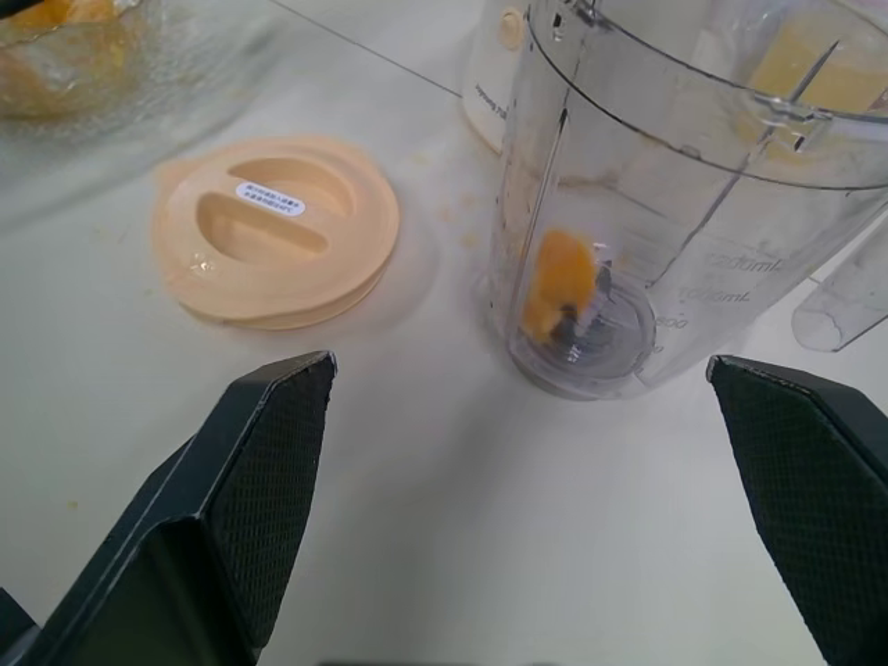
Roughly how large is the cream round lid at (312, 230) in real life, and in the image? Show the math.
Real size: about 12.6 cm
Edges: (154, 245), (399, 222)
Size in pixels = sqrt((399 - 154)^2 + (245 - 222)^2) = 246 px
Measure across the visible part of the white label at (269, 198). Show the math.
Real size: about 3.8 cm
Edges: (237, 187), (303, 211)
Size in pixels = sqrt((303 - 237)^2 + (211 - 187)^2) = 70 px
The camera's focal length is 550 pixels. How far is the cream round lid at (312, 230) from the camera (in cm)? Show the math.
Distance from the camera = focal length * real size / size in pixels = 550 * 12.6 / 246 = 28.2 cm
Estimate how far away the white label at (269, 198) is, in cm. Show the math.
Distance from the camera = focal length * real size / size in pixels = 550 * 3.8 / 70 = 29.9 cm
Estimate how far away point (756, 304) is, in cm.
18.2
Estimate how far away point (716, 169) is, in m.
0.133
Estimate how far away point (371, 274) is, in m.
0.286
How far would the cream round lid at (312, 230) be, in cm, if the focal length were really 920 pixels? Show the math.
Distance from the camera = focal length * real size / size in pixels = 920 * 12.6 / 246 = 47.1 cm
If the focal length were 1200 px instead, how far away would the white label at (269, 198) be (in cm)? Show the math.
Distance from the camera = focal length * real size / size in pixels = 1200 * 3.8 / 70 = 65.1 cm
